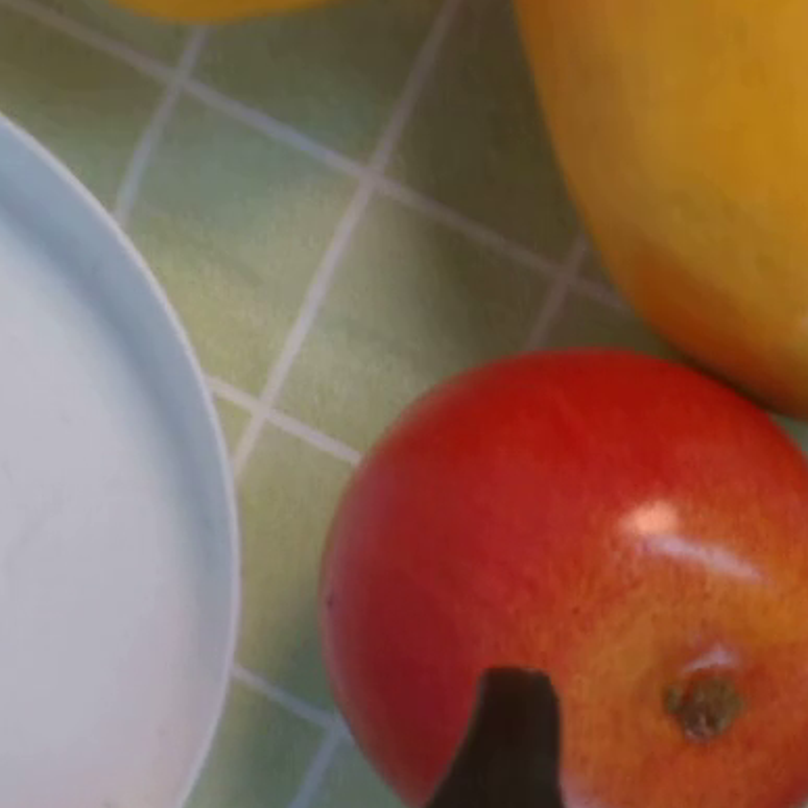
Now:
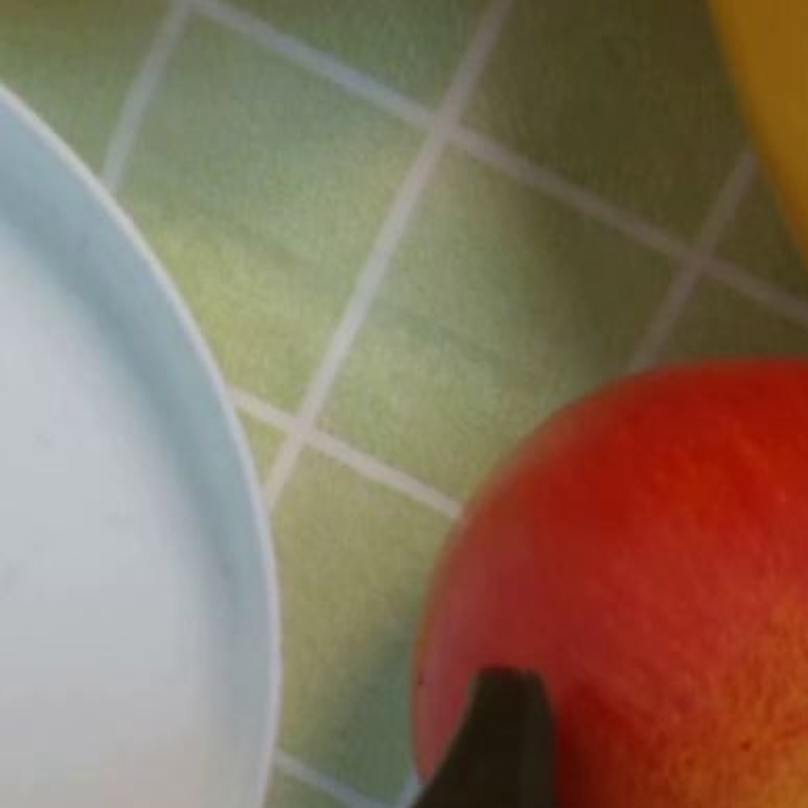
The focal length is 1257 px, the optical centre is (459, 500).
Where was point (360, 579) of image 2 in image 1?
[308, 529]
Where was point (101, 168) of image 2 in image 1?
[113, 209]
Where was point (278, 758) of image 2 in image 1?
[238, 674]
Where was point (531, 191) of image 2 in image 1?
[438, 225]
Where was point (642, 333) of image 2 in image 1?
[524, 333]
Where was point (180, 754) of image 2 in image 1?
[164, 669]
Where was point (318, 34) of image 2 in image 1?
[278, 109]
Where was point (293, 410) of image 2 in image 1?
[257, 394]
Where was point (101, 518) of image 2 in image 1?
[105, 480]
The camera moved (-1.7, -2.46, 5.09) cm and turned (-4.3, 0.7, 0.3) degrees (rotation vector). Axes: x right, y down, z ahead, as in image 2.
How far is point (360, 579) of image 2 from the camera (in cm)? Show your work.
Match in image 1: (308, 529)
Lens distortion: small
Corrected for the turn = (308, 529) rotated by (4.3, -0.7, -0.3) degrees = (292, 435)
Parallax in y = 435 - 579 = -144 px
Pixels from centre = 435 - 500 = -65 px
Depth = (focal length * move down - pixels from centre * move ahead) / parallax = (1257 * (-2.46) - (-65) * 5.09) / (-144) = (-3092.22 - (-330.85)) / (-144) = -2761.37 / (-144) = 19.2 cm
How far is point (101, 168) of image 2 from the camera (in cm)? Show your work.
Match in image 1: (113, 209)
Lens distortion: small
Corrected for the turn = (113, 209) rotated by (4.3, -0.7, -0.3) degrees = (87, 108)
Parallax in y = 108 - 168 = -60 px
Pixels from centre = 108 - 500 = -392 px
Depth = (focal length * move down - pixels from centre * move ahead) / parallax = (1257 * (-2.46) - (-392) * 5.09) / (-60) = (-3092.22 - (-1995.28)) / (-60) = -1096.94 / (-60) = 18.3 cm
